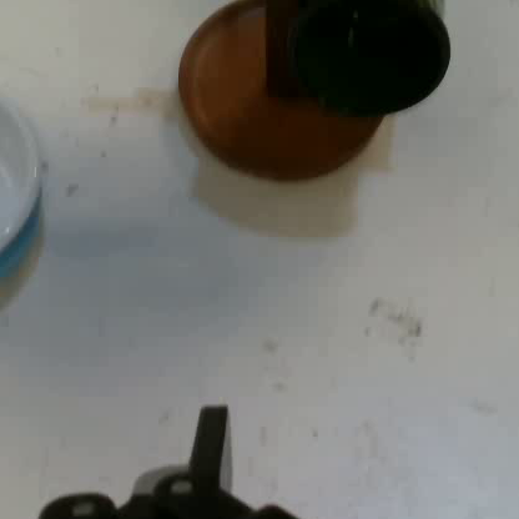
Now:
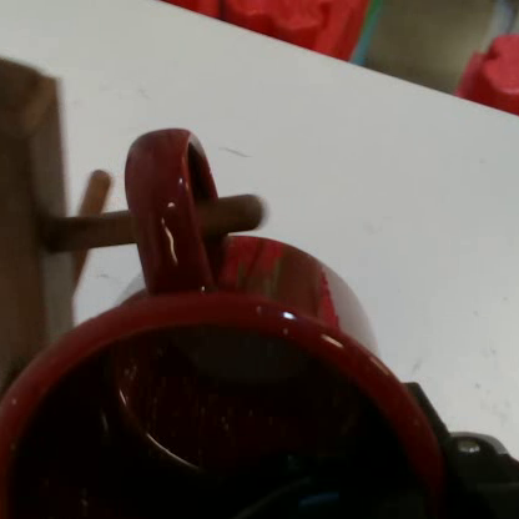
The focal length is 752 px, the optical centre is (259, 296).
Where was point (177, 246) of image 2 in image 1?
out of view
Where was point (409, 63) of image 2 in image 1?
out of view
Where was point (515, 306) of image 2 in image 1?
out of view
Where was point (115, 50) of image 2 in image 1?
out of view
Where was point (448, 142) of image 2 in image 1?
out of view
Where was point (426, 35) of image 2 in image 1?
out of view
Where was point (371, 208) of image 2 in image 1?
out of view
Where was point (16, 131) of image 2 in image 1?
out of view
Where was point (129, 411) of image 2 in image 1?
out of view
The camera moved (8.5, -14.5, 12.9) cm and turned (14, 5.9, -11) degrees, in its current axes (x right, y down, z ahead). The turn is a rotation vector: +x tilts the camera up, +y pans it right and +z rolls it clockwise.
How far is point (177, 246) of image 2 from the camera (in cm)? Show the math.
In image 1: out of view, so can't triangulate
Depth ~ 14.0 cm
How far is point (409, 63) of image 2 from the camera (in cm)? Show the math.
In image 1: out of view, so can't triangulate
Depth ~ 172.6 cm
